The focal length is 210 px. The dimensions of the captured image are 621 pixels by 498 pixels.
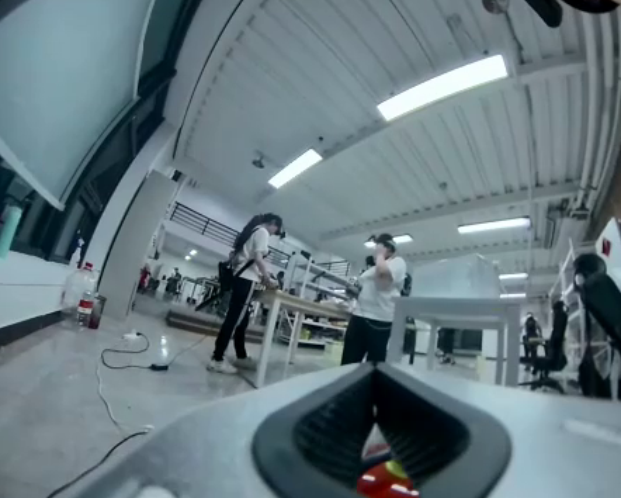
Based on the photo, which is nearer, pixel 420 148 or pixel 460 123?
pixel 460 123

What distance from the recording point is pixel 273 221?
1.971 metres

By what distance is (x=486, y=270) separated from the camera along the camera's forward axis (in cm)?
79.9

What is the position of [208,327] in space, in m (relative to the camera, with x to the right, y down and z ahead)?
(-1.637, 1.183, 3.219)

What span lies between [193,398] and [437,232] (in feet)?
14.787

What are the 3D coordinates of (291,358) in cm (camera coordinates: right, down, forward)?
(-28.6, 136.7, 255.0)

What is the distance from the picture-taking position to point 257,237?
183.8 centimetres

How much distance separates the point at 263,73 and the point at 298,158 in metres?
1.058

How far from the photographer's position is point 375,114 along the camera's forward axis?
2098mm

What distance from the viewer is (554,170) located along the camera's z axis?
152.5 centimetres

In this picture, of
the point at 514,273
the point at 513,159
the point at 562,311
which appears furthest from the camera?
the point at 514,273

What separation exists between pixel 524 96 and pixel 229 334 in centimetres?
344.2

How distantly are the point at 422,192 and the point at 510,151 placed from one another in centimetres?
144.3

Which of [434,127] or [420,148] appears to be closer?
[434,127]

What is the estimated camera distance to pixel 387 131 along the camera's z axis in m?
2.090

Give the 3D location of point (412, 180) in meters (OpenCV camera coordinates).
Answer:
(1.475, -1.053, 2.848)

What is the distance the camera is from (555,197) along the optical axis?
1.657 meters

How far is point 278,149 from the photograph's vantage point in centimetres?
311.0

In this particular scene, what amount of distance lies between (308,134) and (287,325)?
3.538m

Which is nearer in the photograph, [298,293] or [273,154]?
[273,154]

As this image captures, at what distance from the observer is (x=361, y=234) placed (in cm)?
445.1

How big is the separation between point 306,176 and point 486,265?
10.268 feet

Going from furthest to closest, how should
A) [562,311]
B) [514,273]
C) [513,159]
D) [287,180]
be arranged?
[514,273]
[287,180]
[513,159]
[562,311]
